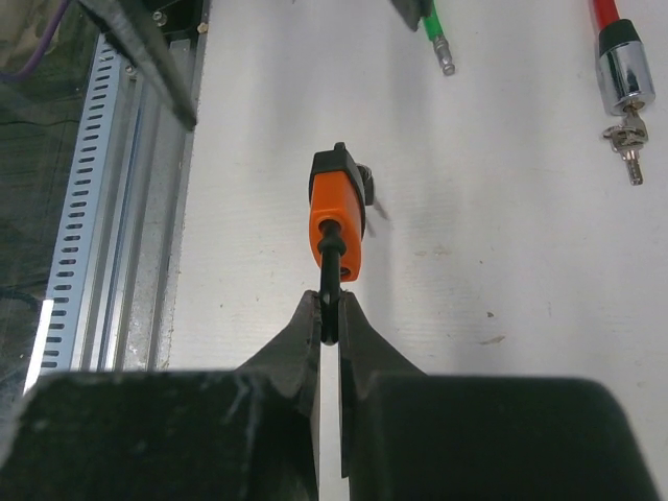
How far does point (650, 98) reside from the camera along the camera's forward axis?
0.261 meters

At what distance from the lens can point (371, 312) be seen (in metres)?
0.281

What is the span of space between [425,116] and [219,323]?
8.66 inches

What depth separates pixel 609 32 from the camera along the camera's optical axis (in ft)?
0.897

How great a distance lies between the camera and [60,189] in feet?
1.284

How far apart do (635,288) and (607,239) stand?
0.034 meters

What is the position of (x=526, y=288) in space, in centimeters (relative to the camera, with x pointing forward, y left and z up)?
(26.2, -12.4, -2.3)

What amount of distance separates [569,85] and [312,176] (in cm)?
23.1

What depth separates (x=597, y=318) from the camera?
24.9cm

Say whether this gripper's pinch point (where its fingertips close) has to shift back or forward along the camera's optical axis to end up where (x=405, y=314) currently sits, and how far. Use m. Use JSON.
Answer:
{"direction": "forward", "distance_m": 0.126}

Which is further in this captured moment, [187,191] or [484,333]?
[187,191]

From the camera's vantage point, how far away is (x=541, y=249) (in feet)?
0.873

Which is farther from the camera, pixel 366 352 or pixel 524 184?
pixel 524 184

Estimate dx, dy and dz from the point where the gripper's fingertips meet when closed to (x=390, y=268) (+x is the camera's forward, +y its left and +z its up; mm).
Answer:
(136, -40, 7)

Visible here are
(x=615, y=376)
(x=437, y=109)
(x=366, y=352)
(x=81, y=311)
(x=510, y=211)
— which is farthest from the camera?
(x=81, y=311)

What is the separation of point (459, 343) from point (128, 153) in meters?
0.323

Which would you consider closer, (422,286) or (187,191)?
(422,286)

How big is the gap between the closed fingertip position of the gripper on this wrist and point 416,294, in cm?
14.0

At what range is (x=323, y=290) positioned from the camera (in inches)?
5.41

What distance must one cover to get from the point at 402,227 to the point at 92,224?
270 millimetres

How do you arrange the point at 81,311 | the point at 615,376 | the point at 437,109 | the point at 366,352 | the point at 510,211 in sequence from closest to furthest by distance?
the point at 366,352
the point at 615,376
the point at 510,211
the point at 437,109
the point at 81,311

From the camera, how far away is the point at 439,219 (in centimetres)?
28.6

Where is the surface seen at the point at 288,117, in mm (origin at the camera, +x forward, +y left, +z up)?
(335, 39, 112)

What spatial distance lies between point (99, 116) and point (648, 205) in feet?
1.500

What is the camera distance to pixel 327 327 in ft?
0.385

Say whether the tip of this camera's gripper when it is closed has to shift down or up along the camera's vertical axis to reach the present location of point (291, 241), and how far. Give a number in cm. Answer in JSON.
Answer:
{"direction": "up", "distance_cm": 2.6}

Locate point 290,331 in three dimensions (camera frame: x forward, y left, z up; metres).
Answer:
(0.103, 0.011, -0.020)
